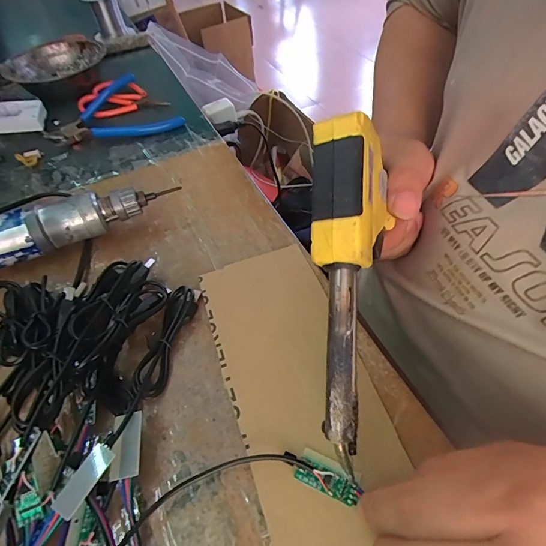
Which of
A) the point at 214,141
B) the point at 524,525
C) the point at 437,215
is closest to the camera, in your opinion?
the point at 524,525

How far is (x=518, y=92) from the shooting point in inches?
8.00

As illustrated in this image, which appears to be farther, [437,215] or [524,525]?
[437,215]

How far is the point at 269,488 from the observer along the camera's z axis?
0.198 meters

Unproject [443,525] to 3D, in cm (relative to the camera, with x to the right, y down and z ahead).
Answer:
(6.3, 9.3, 13.7)

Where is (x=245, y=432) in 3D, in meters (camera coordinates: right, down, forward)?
(-0.016, 0.093, 0.217)

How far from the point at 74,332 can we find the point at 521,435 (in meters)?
0.267

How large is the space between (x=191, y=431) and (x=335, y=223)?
14.9 cm

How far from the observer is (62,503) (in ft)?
0.595

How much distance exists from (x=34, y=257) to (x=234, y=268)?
0.164 m

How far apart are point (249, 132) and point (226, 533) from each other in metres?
0.608

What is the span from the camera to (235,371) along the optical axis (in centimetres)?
24.2

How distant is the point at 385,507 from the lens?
0.517 ft

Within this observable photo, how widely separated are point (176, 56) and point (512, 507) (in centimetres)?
67.5

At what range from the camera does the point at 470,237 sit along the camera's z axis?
234 mm

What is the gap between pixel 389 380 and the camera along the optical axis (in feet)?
0.775

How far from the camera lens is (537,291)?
203mm

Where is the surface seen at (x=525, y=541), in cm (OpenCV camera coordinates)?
(8.1, 8.6, 12.0)

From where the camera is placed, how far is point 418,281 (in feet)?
0.864

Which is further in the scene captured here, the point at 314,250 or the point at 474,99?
the point at 474,99

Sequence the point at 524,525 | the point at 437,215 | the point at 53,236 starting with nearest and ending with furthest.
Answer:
1. the point at 524,525
2. the point at 437,215
3. the point at 53,236

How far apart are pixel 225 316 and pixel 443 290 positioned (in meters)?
0.149

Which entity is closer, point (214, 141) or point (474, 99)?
point (474, 99)
